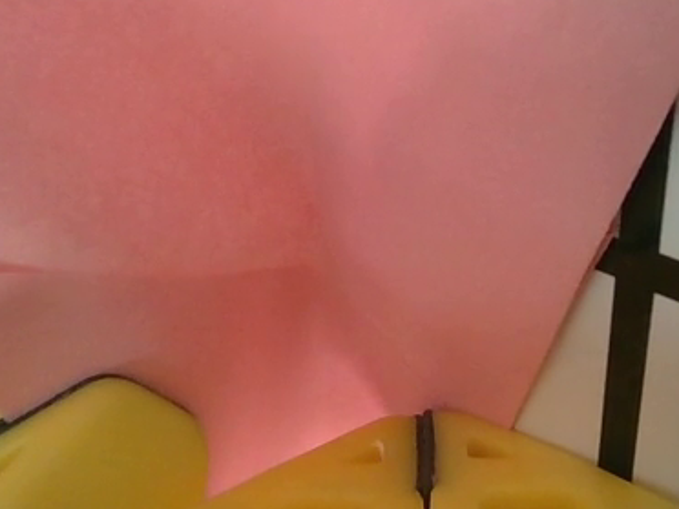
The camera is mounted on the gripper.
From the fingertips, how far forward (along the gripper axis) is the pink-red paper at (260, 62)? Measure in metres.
About 0.006 metres
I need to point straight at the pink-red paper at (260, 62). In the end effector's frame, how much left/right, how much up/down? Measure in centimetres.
Left 1.8 centimetres and up 5.0 centimetres
